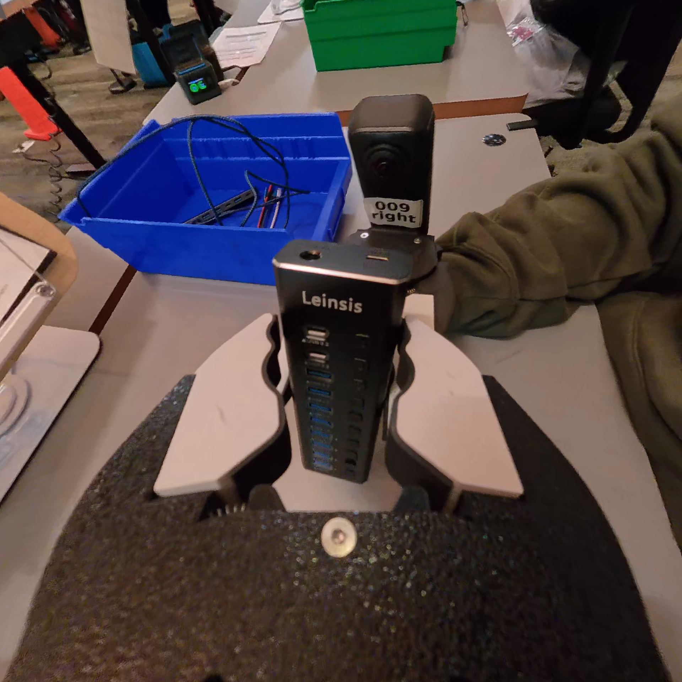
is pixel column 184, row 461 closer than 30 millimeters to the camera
no
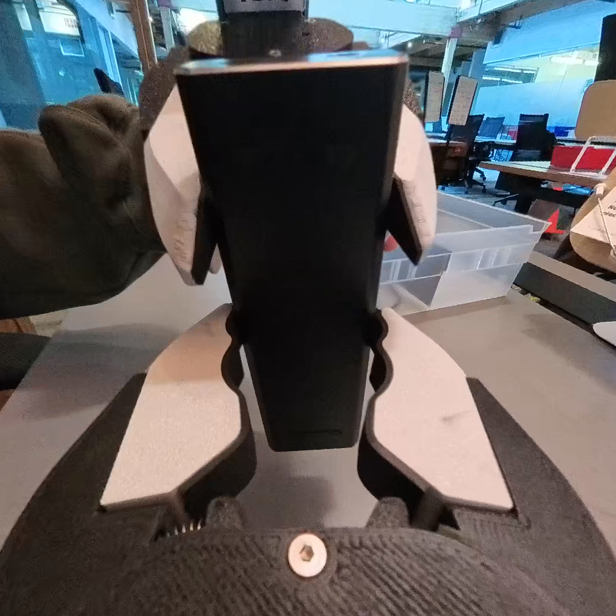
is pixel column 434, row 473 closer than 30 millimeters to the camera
no
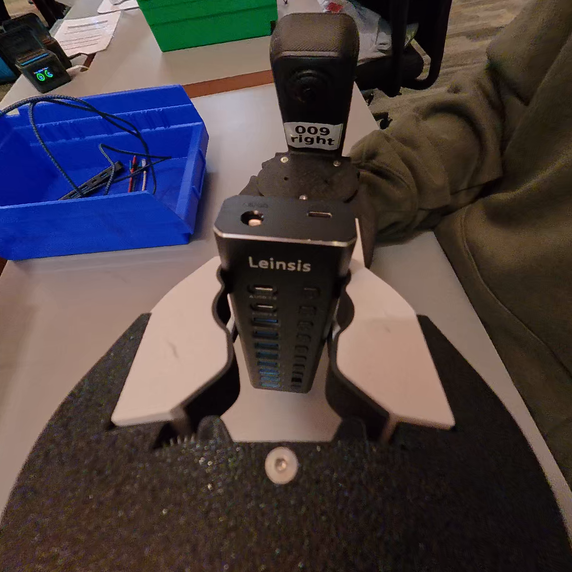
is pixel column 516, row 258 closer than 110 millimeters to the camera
no
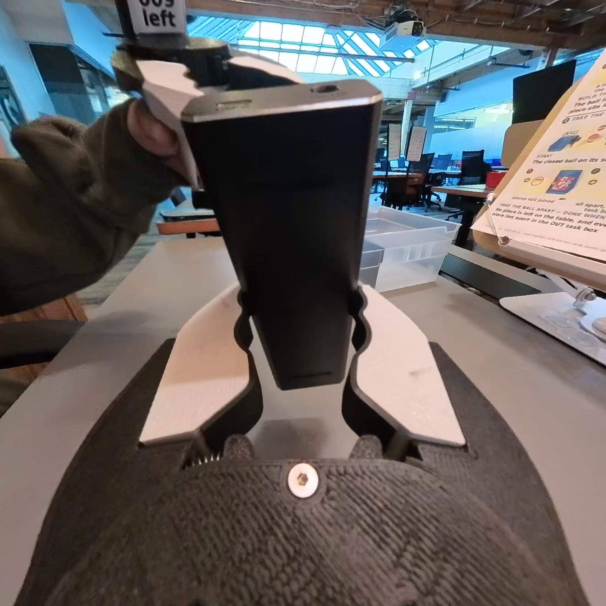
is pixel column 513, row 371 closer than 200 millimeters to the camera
no
